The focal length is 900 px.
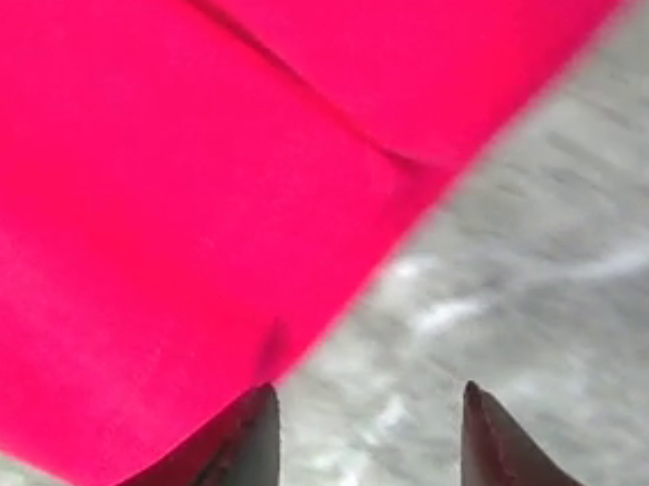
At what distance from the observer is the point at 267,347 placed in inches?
8.26

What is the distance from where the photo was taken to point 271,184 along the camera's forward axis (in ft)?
0.607

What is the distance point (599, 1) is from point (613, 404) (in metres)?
0.107

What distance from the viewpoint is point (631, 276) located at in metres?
0.201

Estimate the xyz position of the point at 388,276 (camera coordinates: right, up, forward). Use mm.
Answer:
(14, -7, 199)

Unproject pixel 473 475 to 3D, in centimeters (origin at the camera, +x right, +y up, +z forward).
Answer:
(2.1, -3.3, 12.5)

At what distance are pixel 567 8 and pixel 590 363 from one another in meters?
0.091

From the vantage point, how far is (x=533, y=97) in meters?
0.176

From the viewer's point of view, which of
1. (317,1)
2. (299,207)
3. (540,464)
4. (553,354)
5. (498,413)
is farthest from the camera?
(553,354)

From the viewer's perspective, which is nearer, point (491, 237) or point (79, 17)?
point (79, 17)

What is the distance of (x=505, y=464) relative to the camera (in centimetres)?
10.5

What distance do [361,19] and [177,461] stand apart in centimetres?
9.1

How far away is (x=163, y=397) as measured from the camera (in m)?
0.217

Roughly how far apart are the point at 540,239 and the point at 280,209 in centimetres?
5.7

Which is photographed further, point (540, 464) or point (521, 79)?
point (521, 79)

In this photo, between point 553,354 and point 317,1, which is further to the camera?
point 553,354

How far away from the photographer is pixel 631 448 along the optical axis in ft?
0.766

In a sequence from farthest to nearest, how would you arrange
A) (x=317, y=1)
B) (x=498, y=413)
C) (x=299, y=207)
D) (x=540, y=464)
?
(x=299, y=207)
(x=317, y=1)
(x=498, y=413)
(x=540, y=464)

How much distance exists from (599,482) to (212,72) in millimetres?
155

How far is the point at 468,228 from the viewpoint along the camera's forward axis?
7.59 inches

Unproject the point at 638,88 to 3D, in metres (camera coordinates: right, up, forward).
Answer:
(0.062, 0.031, 0.175)

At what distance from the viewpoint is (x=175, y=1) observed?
16.4cm

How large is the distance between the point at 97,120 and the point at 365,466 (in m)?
0.114
